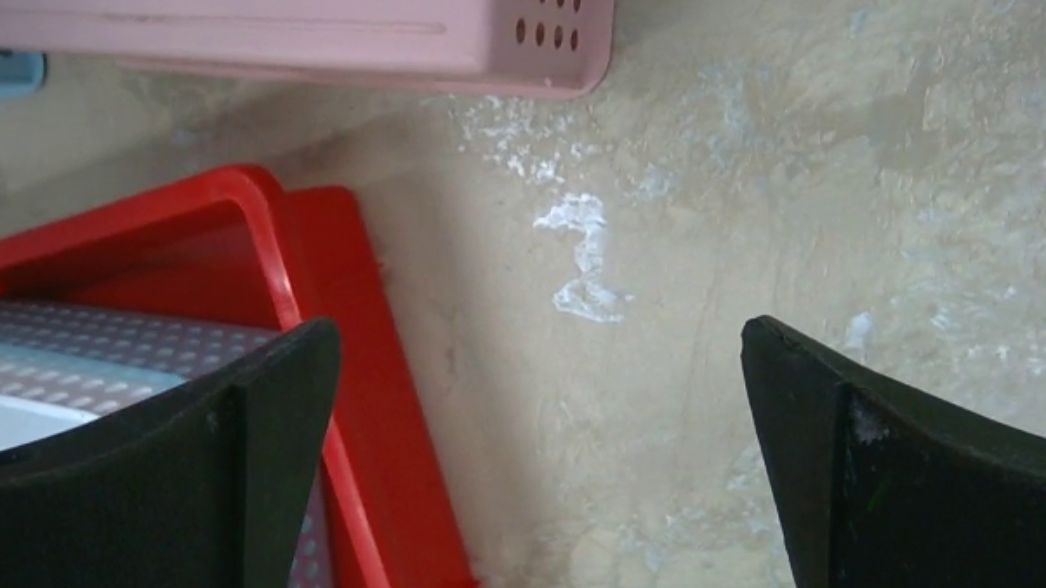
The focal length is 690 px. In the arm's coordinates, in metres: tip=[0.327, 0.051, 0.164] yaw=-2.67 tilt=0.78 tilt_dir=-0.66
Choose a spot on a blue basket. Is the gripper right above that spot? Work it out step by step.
Blue basket: at (6, 73)
Where the gripper would land: (683, 229)
Offset right in the picture ≈ -0.388 m
Offset up in the picture ≈ 0.074 m
Picture right, in the arm's axes = (cos(yaw), sin(yaw)) = (cos(-2.67), sin(-2.67)) = (-0.891, -0.454)
Picture up, in the arm's axes = (-sin(yaw), cos(yaw)) = (0.454, -0.891)
Move = offset right × picture right + offset up × picture up = -0.388 × (-0.891, -0.454) + 0.074 × (0.454, -0.891) = (0.379, 0.110) m
Target = tip + move = (0.327, 0.051) + (0.379, 0.110) = (0.706, 0.161) m
Distance to move = √(0.379² + 0.110²) = 0.395 m
Lined up (within 0.02 m)? 0.395 ≥ 0.02, so no
